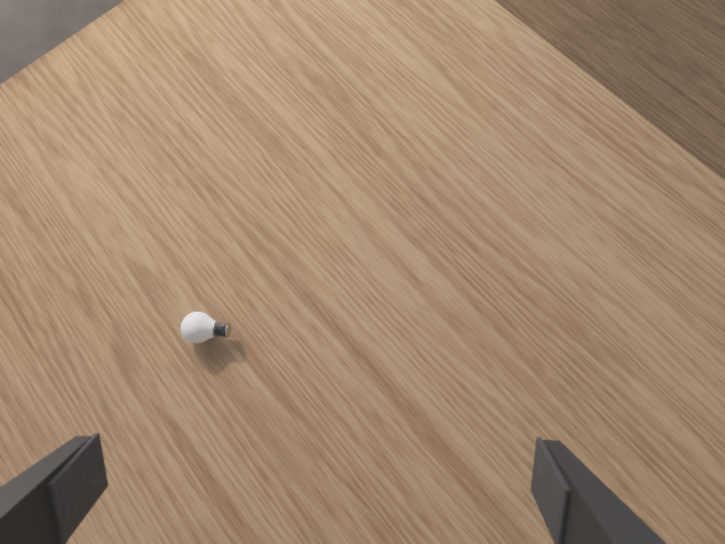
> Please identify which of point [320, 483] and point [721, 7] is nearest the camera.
Point [320, 483].
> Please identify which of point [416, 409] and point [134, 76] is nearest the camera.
Point [416, 409].
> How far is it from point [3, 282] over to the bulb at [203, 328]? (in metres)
About 0.207 m.
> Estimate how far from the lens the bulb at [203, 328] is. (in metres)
About 0.393 m.
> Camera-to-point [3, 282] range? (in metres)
About 0.442 m.
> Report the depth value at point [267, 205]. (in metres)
About 0.445 m.
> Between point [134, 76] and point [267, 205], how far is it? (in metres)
About 0.211 m.
